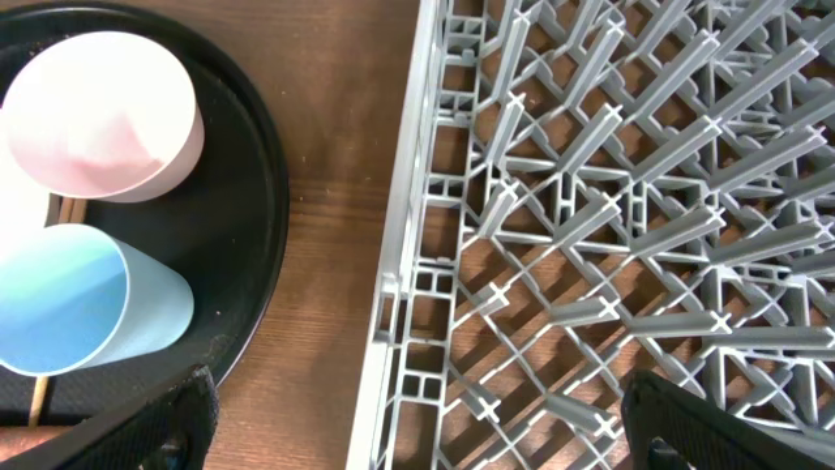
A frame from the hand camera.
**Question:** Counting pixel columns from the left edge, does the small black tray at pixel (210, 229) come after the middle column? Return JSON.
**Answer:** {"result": "no"}

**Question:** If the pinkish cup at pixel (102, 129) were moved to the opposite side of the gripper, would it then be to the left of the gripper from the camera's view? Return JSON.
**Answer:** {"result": "no"}

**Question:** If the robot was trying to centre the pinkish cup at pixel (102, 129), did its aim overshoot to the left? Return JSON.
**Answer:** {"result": "no"}

